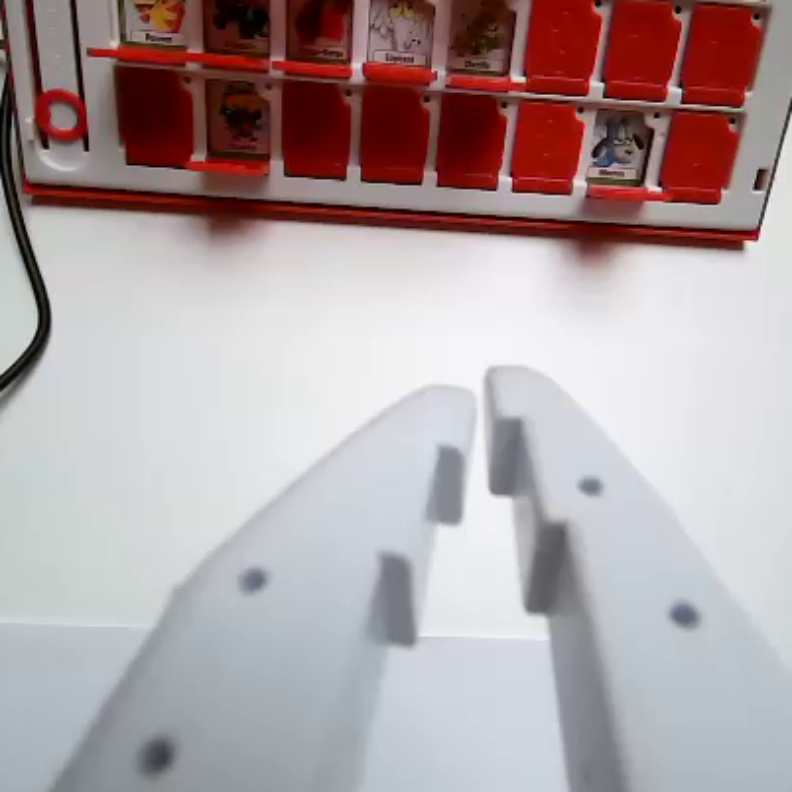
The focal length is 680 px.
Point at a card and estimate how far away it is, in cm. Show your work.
Location: (483, 20)
Edges: (452, 30), (513, 36)
Apparent size = sqrt((513 - 452)^2 + (36 - 30)^2) = 61 px
Real size: about 2.4 cm
Distance = focal length * real size / apparent size = 680 * 2.4 / 61 = 26.8 cm
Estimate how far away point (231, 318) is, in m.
0.27
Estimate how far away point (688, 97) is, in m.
0.27
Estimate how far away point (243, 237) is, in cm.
28.4
